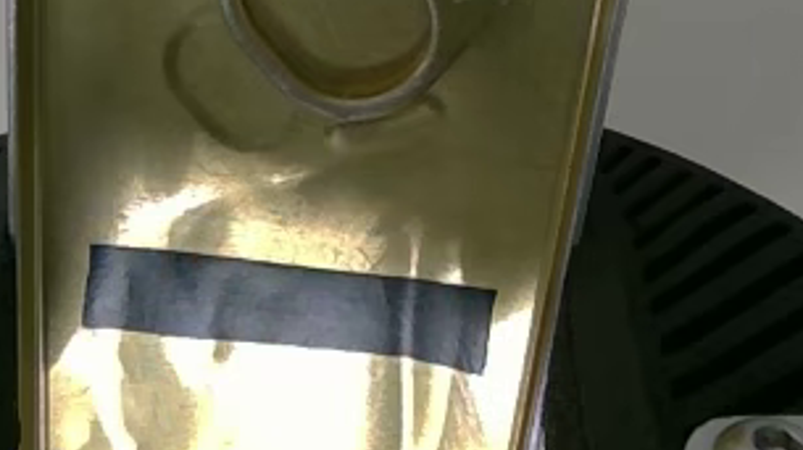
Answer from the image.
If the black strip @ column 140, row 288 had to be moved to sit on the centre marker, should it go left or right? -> right
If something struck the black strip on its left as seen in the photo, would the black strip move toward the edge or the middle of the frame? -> the middle
